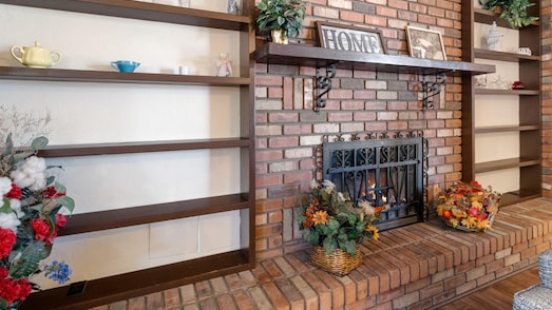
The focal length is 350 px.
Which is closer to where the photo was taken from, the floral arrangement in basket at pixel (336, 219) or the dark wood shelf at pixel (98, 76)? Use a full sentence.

In the depth comparison of the floral arrangement in basket at pixel (336, 219) and the dark wood shelf at pixel (98, 76), the closer one is the dark wood shelf.

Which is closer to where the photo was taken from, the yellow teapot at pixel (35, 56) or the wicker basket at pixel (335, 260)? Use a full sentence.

In the depth comparison of the yellow teapot at pixel (35, 56) and the wicker basket at pixel (335, 260), the closer one is the yellow teapot.

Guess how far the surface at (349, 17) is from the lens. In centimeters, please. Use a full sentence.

The surface at (349, 17) lies at roughly 229 cm from the camera.

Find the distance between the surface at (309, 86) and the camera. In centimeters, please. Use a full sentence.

The depth of the surface at (309, 86) is 216 cm.

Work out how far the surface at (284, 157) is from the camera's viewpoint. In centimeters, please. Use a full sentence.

Measured from the camera, the surface at (284, 157) is 207 cm away.

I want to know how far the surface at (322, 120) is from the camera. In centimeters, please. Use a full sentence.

Seen from the camera, the surface at (322, 120) lies at a depth of 219 cm.

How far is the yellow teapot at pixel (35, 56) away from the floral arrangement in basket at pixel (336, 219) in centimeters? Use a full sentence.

The straight-line distance between the yellow teapot at pixel (35, 56) and the floral arrangement in basket at pixel (336, 219) is 158 cm.

